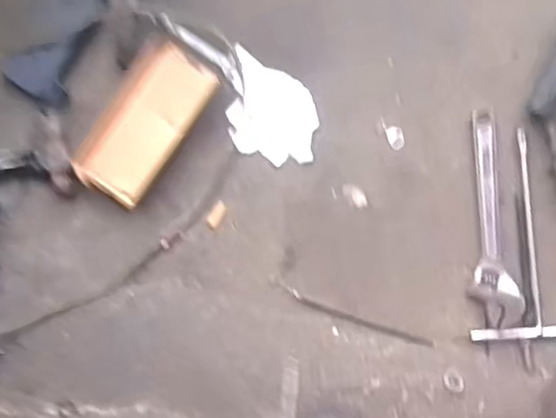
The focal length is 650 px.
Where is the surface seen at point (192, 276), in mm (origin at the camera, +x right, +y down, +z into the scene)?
(-121, 95, 919)

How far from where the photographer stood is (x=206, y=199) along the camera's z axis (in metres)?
0.911

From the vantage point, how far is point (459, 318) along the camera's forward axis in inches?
34.14

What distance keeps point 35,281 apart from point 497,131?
66.2 cm

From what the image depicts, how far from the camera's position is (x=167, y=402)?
2.959ft

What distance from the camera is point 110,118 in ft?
2.924

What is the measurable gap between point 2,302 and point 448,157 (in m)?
0.655

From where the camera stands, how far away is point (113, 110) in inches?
35.26

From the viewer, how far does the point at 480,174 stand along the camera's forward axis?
0.866m

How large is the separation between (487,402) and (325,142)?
1.305ft

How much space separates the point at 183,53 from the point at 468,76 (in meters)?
0.384

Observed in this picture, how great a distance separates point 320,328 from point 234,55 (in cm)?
38.9

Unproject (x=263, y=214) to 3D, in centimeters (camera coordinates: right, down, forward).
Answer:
(-2.1, 0.7, 90.4)

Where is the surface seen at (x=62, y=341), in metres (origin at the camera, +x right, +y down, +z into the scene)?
(-0.303, 0.186, 0.900)

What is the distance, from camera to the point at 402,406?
85.0cm

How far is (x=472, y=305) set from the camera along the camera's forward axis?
2.839 feet

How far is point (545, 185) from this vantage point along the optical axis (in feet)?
2.802

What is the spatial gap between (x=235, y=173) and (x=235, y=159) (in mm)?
19
